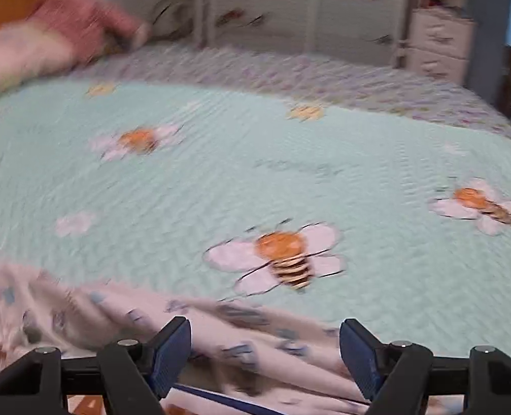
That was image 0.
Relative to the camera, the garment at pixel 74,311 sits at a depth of 23 cm.
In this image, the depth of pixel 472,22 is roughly 188 cm.
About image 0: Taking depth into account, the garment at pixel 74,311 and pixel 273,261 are 20 cm apart.
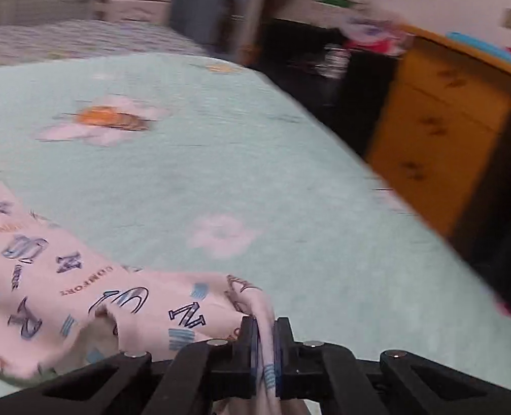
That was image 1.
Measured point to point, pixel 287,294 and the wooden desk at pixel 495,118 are 87 cm apart.
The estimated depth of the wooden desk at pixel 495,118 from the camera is 80 cm.
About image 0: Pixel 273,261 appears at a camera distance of 37 cm.
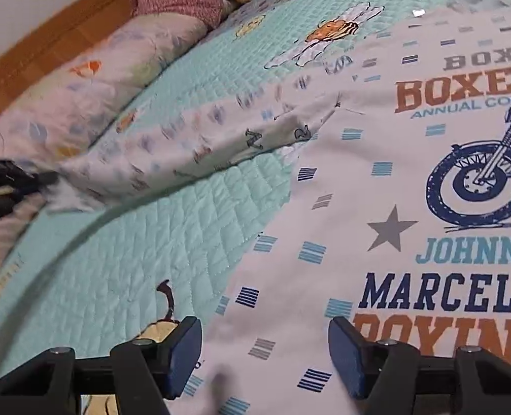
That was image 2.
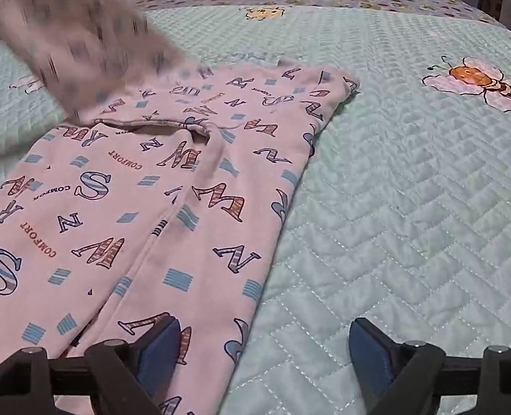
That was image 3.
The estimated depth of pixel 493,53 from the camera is 50 cm.
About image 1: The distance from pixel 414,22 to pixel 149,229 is 181 cm.
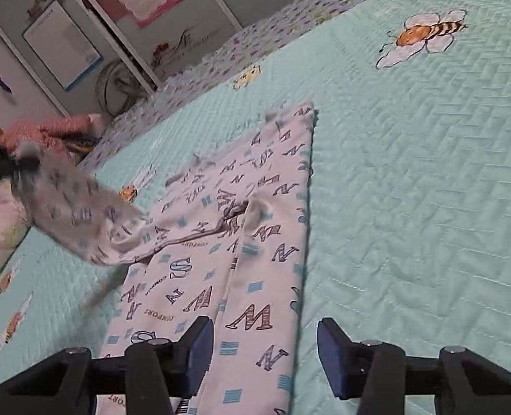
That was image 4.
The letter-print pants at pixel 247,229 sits 31 cm from the camera.
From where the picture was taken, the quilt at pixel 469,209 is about 21 cm away.
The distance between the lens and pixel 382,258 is 22 cm.
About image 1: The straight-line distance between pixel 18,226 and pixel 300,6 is 263 cm.
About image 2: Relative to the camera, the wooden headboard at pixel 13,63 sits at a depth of 126 cm.
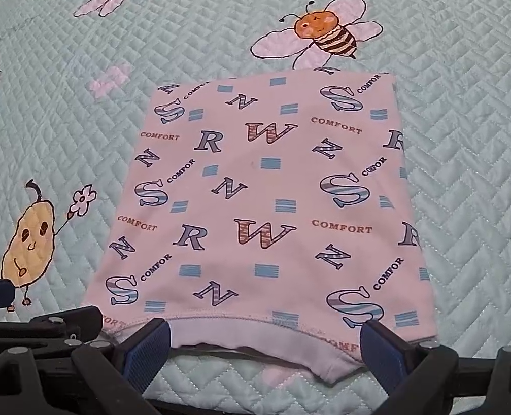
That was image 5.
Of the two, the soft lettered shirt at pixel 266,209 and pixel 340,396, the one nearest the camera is pixel 340,396.
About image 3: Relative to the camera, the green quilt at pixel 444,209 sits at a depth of 21 cm.
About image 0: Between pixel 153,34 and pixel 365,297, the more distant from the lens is pixel 153,34.
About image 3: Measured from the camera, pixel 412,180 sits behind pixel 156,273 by 6 cm.
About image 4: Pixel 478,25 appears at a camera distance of 38 cm.
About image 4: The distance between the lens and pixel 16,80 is 227 cm.
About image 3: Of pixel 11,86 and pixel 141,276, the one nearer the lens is pixel 141,276.
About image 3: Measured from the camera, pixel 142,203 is 21 cm away.
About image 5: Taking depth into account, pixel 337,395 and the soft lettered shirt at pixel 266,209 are 14 cm apart.
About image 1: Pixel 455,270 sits 28 cm from the camera.
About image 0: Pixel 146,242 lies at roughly 39 cm from the camera.
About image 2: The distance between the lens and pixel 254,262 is 21 cm.
